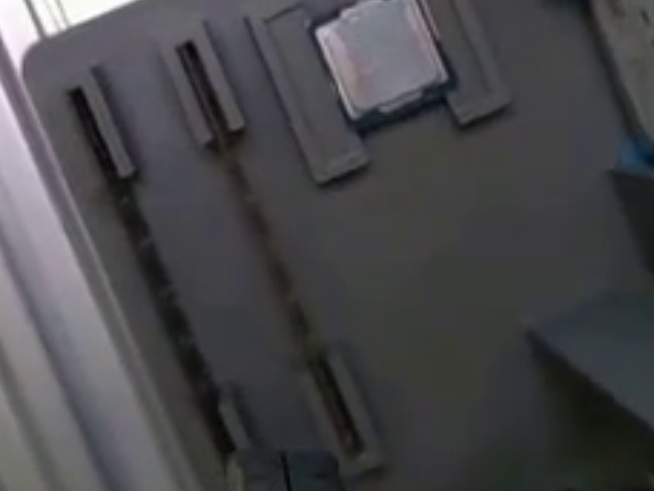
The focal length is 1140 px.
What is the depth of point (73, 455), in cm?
36.9
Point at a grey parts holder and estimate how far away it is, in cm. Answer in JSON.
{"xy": [337, 211], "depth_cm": 35.8}
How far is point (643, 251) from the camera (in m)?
0.357
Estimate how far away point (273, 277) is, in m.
0.359
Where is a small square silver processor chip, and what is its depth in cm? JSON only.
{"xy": [377, 44], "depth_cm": 34.4}
